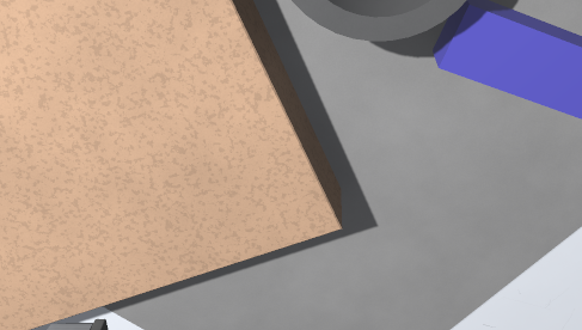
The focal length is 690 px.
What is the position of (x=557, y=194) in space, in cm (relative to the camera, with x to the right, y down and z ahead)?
(16.4, 1.8, 41.6)

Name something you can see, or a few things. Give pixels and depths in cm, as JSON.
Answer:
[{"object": "block", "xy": [537, 61], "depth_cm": 34.6}]

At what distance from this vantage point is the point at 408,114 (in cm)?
39.2

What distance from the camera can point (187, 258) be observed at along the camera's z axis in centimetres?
40.1

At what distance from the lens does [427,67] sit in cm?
37.6

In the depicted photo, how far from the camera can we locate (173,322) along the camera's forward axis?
0.484 metres

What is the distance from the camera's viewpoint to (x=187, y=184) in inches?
14.72

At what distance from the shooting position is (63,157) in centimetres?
36.8

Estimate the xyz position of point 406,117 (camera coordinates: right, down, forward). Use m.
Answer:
(0.067, -0.027, 0.393)

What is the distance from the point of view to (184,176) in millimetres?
371

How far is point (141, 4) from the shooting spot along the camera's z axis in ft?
1.057
